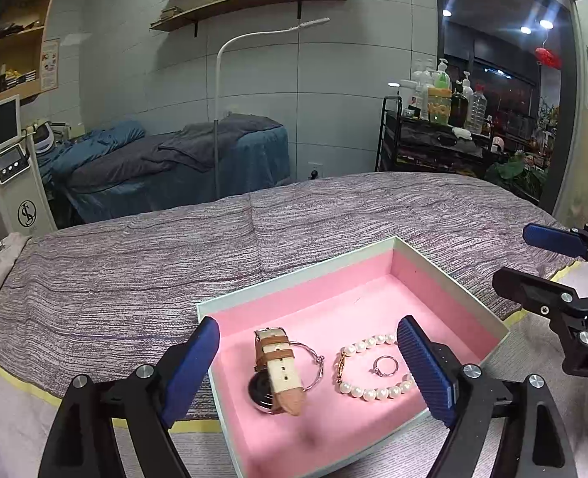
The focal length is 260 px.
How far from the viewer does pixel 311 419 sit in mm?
148

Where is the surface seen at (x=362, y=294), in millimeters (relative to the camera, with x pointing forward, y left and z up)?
(244, -68, -55)

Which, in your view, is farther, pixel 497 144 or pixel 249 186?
pixel 497 144

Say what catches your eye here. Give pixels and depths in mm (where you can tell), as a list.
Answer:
- tan-strap watch (278, 366): 125 mm
- small ring (385, 365)
- pearl bracelet (370, 393)
- purple-grey striped bedspread (182, 263): 311 mm
- thin silver bangle (313, 364)

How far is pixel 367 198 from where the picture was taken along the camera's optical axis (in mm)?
421

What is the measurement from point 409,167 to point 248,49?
45.13 inches

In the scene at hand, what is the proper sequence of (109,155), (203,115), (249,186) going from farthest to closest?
1. (203,115)
2. (109,155)
3. (249,186)

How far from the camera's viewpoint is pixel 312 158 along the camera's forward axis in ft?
4.665

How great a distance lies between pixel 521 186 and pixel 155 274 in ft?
7.881

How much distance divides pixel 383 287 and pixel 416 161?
0.655 metres

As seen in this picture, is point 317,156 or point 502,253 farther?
point 317,156

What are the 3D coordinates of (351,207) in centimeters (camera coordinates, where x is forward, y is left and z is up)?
(39.4, -9.0, 4.9)

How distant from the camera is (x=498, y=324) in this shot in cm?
13.6

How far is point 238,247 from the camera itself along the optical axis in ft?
1.076

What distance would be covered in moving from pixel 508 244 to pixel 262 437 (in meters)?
0.410

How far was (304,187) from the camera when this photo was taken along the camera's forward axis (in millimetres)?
471

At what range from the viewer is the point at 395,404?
0.483 ft

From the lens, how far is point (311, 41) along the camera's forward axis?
1061mm
